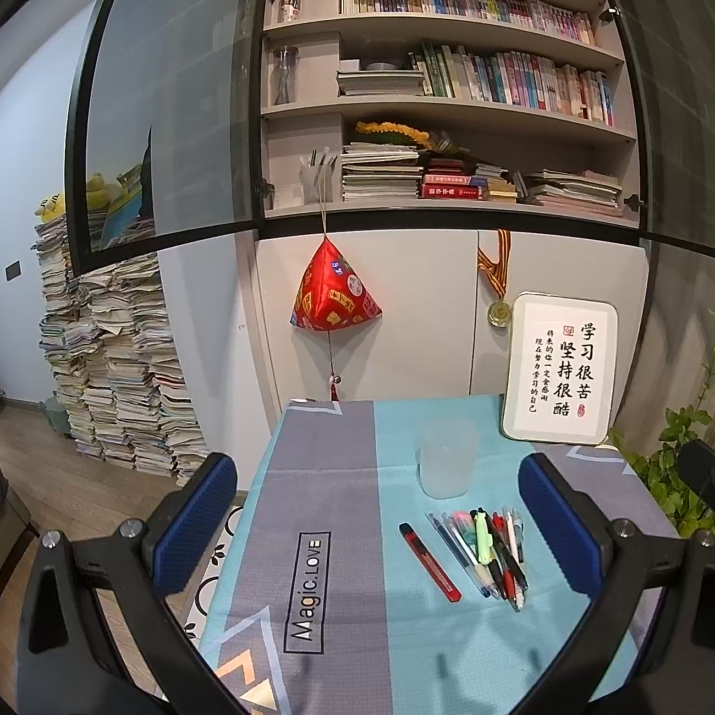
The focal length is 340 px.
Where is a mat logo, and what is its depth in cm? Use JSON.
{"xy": [304, 621], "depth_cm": 25.4}
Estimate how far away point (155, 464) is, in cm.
107.1
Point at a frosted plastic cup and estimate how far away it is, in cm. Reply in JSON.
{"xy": [449, 440], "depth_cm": 40.2}
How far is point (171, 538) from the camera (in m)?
0.061
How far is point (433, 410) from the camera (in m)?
0.611
